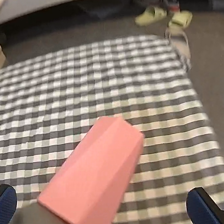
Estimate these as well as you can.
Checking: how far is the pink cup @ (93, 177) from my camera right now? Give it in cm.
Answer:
14.9 centimetres
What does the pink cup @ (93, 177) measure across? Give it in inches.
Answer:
2.1 inches
